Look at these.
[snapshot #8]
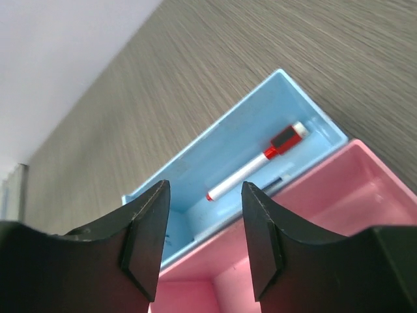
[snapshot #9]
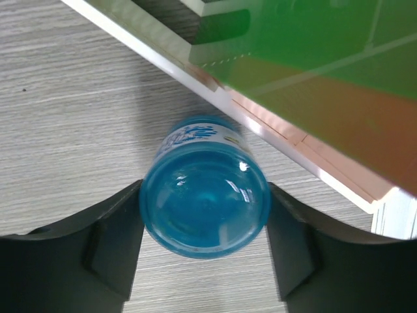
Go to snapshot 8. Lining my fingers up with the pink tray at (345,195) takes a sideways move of 10 cm right.
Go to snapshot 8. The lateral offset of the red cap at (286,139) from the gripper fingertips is 7 cm right.
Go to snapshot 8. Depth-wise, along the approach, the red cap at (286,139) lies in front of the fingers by 7 cm.
